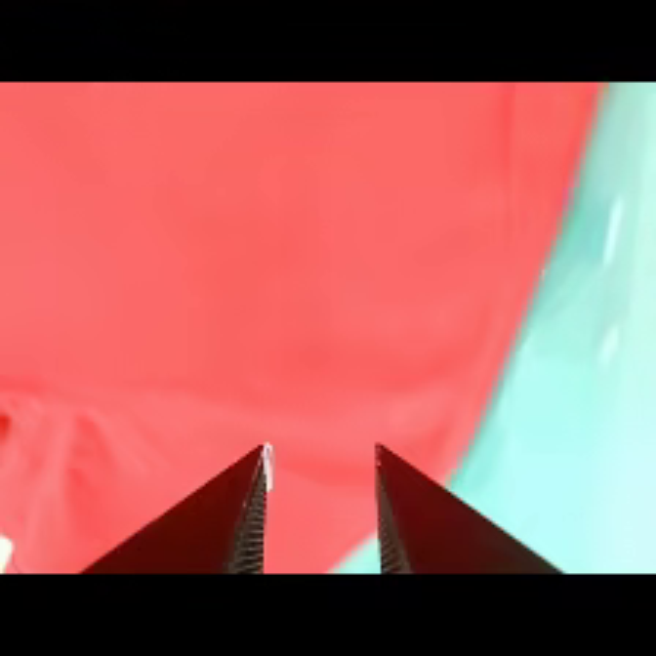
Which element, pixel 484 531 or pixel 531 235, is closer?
pixel 484 531

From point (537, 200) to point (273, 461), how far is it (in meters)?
0.144

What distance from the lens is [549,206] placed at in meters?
0.234

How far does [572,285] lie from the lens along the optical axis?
24.8 cm

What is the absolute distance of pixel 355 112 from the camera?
0.233 m

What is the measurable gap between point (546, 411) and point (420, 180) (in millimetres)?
108

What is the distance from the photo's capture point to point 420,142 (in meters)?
0.233

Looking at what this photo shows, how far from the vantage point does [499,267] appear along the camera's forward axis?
243mm

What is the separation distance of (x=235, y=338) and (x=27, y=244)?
0.095 meters

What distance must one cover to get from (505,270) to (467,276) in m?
0.013

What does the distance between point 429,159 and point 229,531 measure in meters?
0.164

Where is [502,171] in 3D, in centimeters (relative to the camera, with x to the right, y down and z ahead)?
(7.5, -6.7, 23.1)

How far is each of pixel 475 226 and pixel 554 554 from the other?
0.155 m

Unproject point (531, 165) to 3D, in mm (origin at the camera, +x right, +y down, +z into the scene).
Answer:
(84, -68, 230)

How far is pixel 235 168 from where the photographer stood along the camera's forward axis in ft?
0.758

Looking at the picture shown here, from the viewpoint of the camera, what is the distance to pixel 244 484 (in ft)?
0.458

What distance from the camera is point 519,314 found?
0.251 metres

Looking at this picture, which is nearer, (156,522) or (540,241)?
(156,522)

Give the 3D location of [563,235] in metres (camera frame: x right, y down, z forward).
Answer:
(0.100, -0.046, 0.240)

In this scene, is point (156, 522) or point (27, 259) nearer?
point (156, 522)

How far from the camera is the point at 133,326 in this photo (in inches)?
11.10
